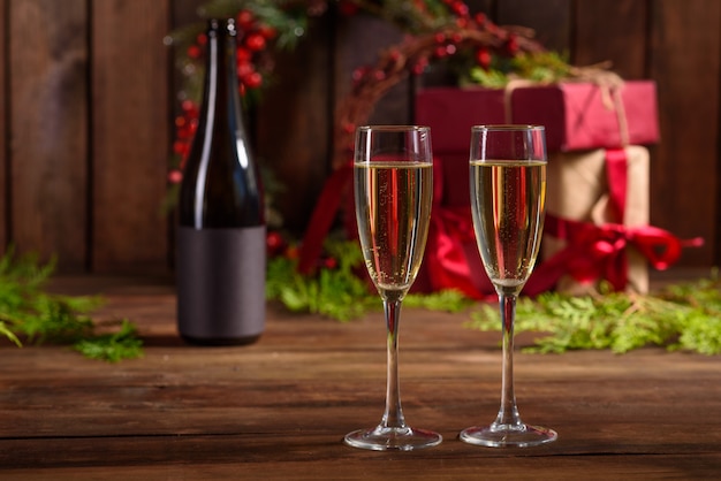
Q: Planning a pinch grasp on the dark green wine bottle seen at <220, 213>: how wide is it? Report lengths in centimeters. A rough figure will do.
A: 8 centimeters.
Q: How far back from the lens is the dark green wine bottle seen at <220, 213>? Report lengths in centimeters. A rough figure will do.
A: 146 centimeters.
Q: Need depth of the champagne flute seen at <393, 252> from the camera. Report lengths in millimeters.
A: 1145 millimeters.
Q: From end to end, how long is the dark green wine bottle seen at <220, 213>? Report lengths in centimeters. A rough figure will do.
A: 29 centimeters.
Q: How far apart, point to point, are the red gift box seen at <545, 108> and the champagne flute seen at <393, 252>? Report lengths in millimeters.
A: 556 millimeters.
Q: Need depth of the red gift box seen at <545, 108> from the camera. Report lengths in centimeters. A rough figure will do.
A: 166 centimeters.
